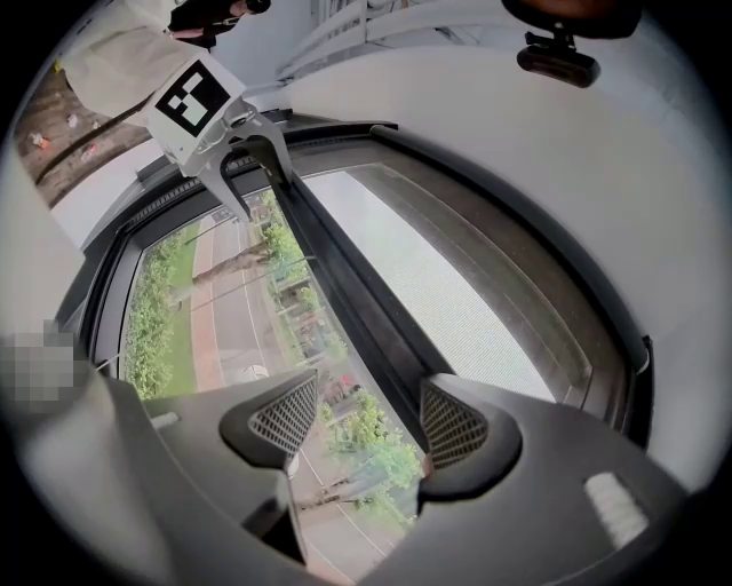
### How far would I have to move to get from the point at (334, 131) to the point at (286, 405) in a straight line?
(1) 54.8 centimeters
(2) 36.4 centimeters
1

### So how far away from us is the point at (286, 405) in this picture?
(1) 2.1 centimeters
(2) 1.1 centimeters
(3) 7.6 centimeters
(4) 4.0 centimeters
3

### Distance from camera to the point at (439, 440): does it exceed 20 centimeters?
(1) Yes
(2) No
2

